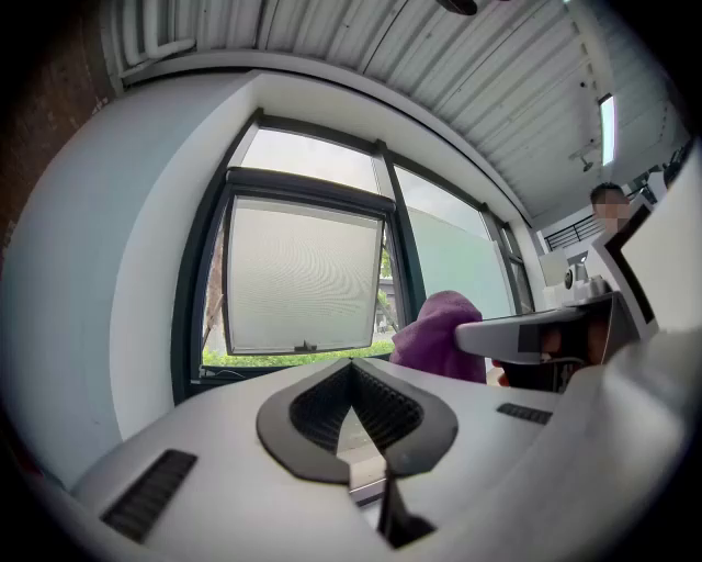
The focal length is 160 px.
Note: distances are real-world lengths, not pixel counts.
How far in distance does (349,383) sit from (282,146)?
49.98 inches

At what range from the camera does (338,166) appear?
970 mm

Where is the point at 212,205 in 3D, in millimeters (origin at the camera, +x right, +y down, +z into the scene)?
(-514, -272, 481)

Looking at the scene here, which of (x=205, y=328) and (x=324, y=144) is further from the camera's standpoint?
(x=324, y=144)

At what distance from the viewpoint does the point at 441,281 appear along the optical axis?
999 mm

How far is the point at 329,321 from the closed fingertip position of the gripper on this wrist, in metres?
0.775

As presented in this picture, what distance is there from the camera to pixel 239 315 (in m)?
0.694

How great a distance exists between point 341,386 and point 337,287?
0.776 m

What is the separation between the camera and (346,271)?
875mm

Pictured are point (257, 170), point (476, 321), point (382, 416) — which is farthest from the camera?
point (257, 170)

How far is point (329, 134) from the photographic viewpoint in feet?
3.200

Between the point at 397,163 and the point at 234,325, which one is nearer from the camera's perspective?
the point at 234,325

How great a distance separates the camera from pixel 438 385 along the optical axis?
0.066 meters

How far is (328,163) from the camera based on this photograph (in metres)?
0.948

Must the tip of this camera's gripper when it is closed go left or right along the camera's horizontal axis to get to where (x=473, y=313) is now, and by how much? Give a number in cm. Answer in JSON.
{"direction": "right", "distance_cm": 10.5}

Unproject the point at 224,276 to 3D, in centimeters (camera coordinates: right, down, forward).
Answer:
(-57.1, -1.2, 64.5)

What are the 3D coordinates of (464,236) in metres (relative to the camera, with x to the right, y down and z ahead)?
(1.009, -0.373, 1.272)

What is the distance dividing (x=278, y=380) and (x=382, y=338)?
0.962 meters

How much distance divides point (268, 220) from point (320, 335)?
0.637m

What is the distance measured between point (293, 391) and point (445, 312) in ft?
0.451

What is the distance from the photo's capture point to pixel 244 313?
70.1 centimetres

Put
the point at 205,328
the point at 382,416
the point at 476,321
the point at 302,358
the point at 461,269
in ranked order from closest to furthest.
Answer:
the point at 382,416 < the point at 476,321 < the point at 205,328 < the point at 302,358 < the point at 461,269

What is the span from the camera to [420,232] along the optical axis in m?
1.029

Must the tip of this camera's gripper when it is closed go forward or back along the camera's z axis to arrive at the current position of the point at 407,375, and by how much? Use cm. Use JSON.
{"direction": "back", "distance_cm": 3.2}

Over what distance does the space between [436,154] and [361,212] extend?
1.093 metres

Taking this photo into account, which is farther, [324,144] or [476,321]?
[324,144]

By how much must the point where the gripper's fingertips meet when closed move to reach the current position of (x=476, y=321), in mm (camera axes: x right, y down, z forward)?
(108, -14, 18)
